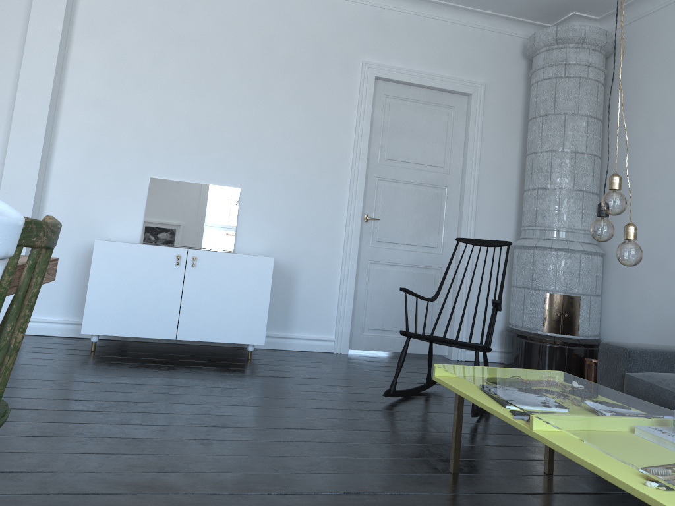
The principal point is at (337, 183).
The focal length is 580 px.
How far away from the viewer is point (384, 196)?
5025 mm

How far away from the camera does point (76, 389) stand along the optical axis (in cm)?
290

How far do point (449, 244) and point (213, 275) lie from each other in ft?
7.09

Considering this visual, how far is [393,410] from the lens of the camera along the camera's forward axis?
3.12 metres

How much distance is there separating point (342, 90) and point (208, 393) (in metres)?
2.77

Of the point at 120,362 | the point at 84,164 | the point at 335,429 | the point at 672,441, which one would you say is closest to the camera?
the point at 335,429

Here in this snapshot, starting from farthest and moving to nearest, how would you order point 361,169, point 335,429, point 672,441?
point 672,441, point 361,169, point 335,429

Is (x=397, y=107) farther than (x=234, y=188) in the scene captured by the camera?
Yes

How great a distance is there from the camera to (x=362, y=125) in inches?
195

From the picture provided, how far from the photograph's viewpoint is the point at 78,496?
176cm

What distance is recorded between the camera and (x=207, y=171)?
461 centimetres

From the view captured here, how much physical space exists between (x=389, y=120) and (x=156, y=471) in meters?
3.63

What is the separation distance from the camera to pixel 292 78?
4.85m

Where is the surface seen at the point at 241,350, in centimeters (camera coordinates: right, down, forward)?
(-73, 127, 443)

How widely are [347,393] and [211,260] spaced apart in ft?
4.30

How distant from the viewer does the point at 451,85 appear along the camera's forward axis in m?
5.19

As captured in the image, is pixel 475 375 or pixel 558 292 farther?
pixel 475 375

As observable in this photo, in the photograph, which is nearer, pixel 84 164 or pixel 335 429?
pixel 335 429

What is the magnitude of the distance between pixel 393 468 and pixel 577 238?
303 centimetres

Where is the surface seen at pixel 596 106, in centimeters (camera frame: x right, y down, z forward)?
(217, -65, 485)

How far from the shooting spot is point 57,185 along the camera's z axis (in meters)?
4.32

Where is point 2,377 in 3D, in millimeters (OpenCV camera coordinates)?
(-623, 360, 1081)

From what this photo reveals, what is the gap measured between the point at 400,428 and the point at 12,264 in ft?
7.42
